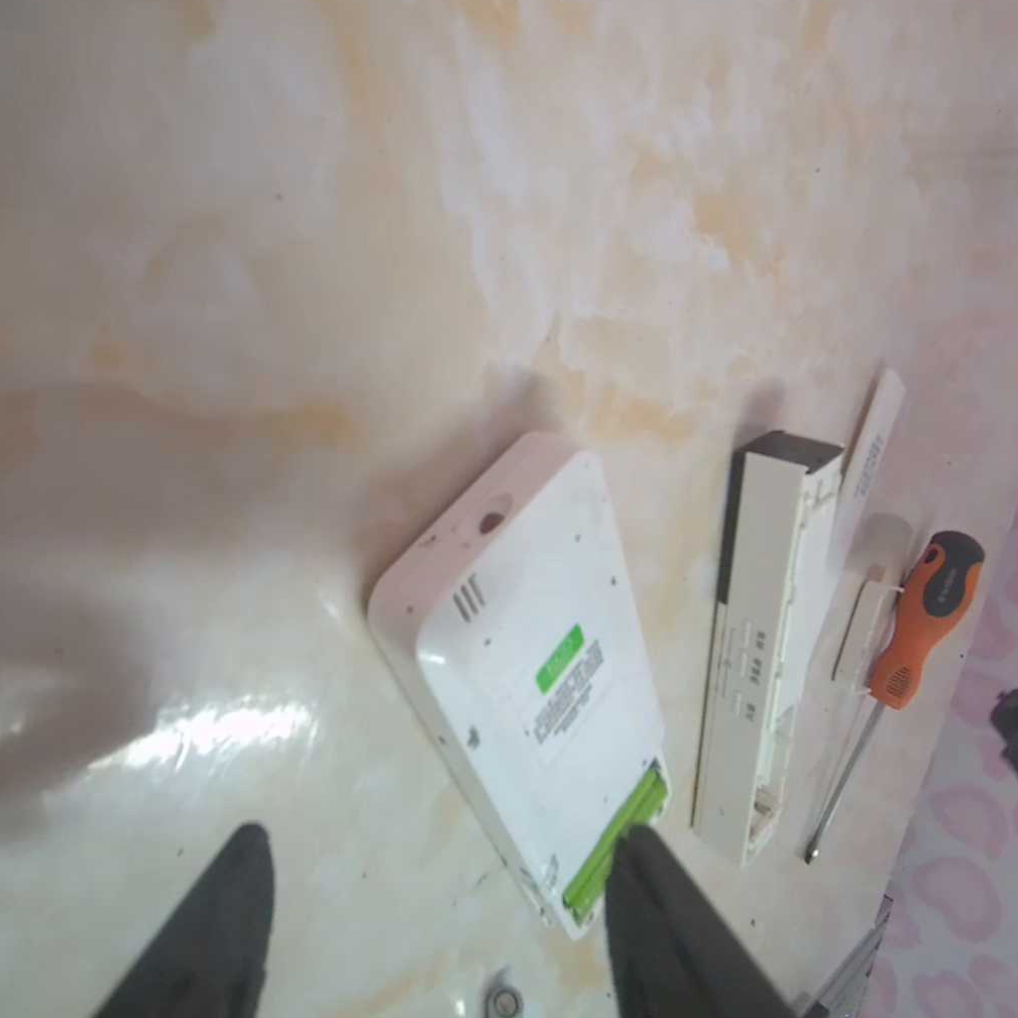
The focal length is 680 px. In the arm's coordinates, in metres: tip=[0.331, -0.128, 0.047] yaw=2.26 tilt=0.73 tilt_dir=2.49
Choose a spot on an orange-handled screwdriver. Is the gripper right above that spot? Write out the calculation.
Orange-handled screwdriver: pixel (940, 585)
Where the gripper would land: (286, 723)
Offset right in the picture ≈ 0.391 m
Offset up in the picture ≈ -0.094 m (measured in the arm's xy plane; from this camera angle, the point appears above the landing spot)
Picture right, in the arm's axes = (cos(yaw), sin(yaw)) = (cos(2.26), sin(2.26)) = (-0.636, 0.772)
Picture up, in the arm's axes = (-sin(yaw), cos(yaw)) = (-0.772, -0.636)
Move = offset right × picture right + offset up × picture up = 0.391 × (-0.636, 0.772) + (-0.094) × (-0.772, -0.636) = (-0.176, 0.362) m
Target = tip + move = (0.331, -0.128) + (-0.176, 0.362) = (0.155, 0.234) m
Length of the move = √((-0.176)² + 0.362²) = 0.403 m
Lined up (within 0.02 m)? 0.403 ≥ 0.02, so no
